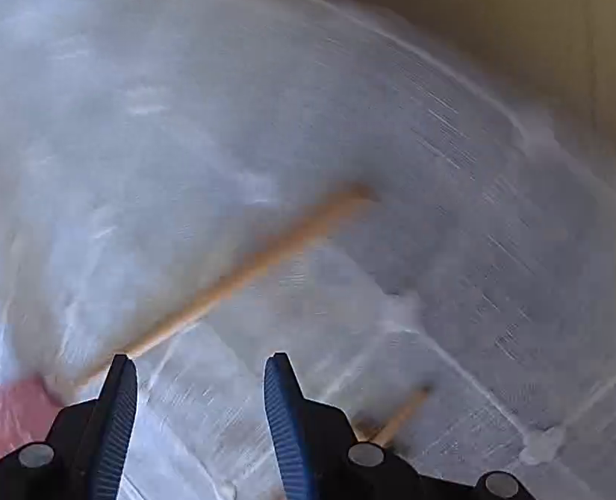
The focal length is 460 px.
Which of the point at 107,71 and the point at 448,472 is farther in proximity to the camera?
the point at 107,71

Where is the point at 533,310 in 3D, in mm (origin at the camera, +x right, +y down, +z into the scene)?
(71, 18, 130)

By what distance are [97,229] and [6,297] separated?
0.460 feet

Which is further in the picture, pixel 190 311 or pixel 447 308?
pixel 190 311

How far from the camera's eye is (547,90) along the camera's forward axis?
38.6cm

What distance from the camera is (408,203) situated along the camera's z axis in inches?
5.64

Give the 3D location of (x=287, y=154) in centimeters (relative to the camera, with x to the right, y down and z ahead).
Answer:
(-0.6, -3.3, 15.9)

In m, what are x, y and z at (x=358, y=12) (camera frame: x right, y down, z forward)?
(0.021, -0.082, 0.146)

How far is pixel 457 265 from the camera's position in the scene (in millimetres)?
139

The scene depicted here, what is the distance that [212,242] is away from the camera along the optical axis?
0.603 feet

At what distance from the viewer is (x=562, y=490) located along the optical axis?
0.427ft

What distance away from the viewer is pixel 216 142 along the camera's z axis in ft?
0.566

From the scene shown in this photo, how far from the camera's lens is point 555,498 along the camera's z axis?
13.2 centimetres

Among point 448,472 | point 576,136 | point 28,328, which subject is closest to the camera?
point 576,136

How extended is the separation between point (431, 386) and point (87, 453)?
0.114 m

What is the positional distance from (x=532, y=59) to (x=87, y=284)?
43.1 cm

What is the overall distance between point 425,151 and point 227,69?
80 millimetres

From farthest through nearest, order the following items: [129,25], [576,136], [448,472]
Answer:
[129,25]
[448,472]
[576,136]

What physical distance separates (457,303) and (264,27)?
0.115m

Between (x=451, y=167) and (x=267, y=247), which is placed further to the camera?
(x=267, y=247)

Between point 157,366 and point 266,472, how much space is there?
76mm

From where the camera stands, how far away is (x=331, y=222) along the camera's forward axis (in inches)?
6.19

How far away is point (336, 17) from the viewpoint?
146 mm
